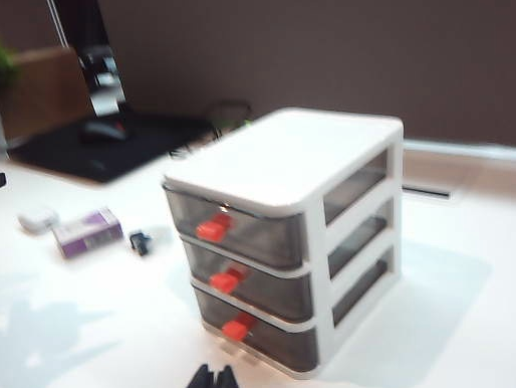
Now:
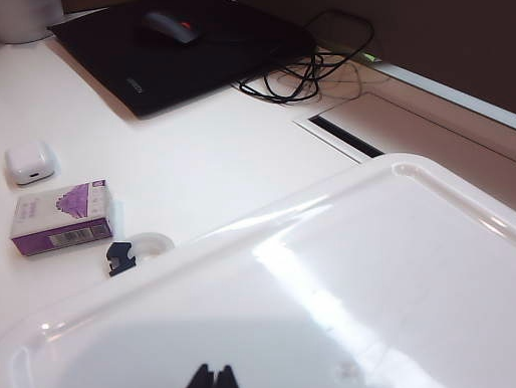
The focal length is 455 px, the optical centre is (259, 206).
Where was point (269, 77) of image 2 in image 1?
[189, 145]
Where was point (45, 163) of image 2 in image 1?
[52, 214]
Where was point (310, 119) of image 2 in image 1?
hidden
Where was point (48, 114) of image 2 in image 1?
[27, 199]
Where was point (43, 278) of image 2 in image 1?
[89, 265]
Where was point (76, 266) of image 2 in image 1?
[109, 254]
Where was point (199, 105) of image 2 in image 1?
[145, 170]
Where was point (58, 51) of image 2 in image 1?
[7, 167]
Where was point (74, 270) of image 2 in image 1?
[109, 256]
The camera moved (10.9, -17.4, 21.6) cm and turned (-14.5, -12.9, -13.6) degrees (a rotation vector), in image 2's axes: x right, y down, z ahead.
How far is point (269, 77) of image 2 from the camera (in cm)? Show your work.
Same point in image 1: (189, 145)
Lens distortion: small
With the camera's turn undone = (189, 145) rotated by (14.5, 12.9, 13.6) degrees = (322, 19)
Shift in y = 19 - 77 = -58 px
Pixels from centre = 19 - 206 = -187 px
Depth = (focal length × move down - pixels from centre × move ahead) / shift = (455 × (-17.4) - (-187) × 21.6) / (-58) = (-7917 - (-4039.2)) / (-58) = -3877.8 / (-58) = 66.9 cm
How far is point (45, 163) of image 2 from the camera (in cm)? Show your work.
Same point in image 1: (52, 214)
Lens distortion: small
With the camera's turn undone = (52, 214) rotated by (14.5, 12.9, 13.6) degrees = (177, 65)
Shift in x = 177 - 45 = 132 px
Pixels from centre = 177 - 259 = -82 px
Depth = (focal length × move right - pixels from centre × move ahead) / shift = (455 × 10.9 - (-82) × 21.6) / 132 = (4959.5 - (-1771.2)) / 132 = 6730.7 / 132 = 51.0 cm
